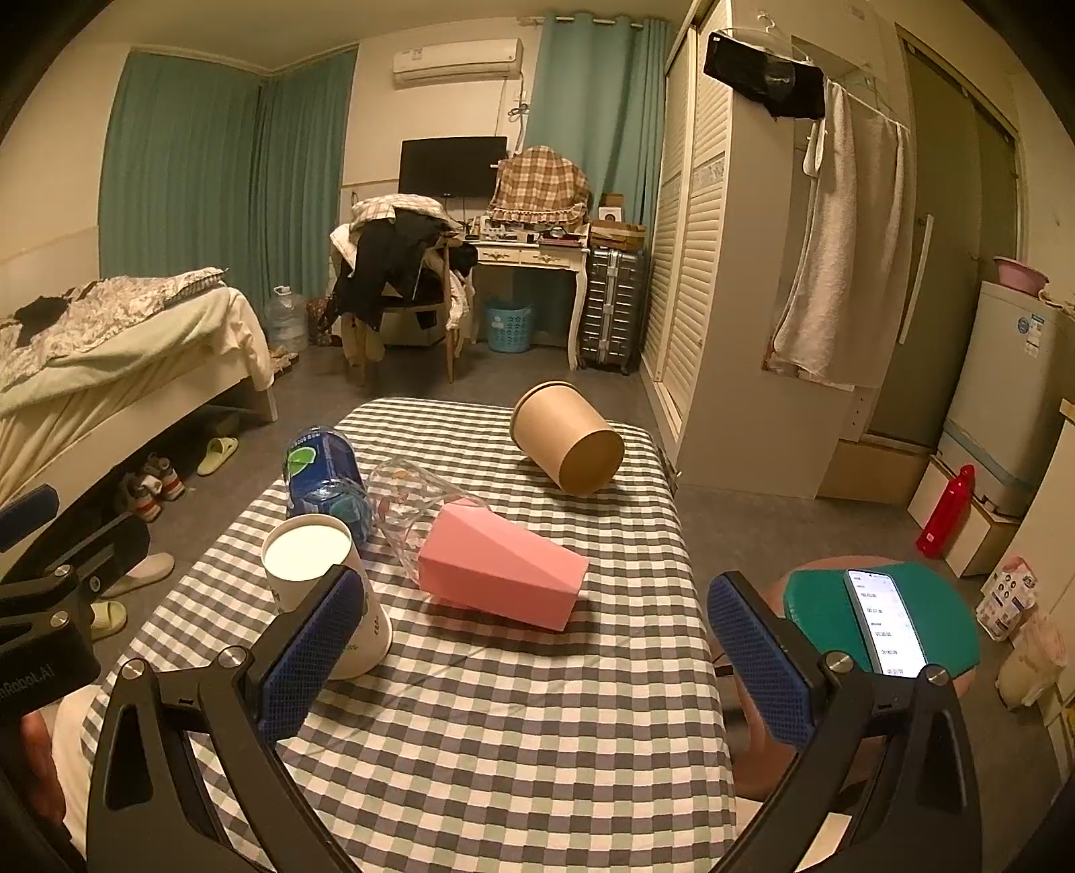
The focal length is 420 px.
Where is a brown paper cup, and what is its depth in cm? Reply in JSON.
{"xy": [568, 446], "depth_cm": 36.0}
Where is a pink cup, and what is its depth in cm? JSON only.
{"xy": [500, 571], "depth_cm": 23.3}
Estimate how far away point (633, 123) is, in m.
2.001
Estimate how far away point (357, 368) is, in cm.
220.0
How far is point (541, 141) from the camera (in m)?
2.148
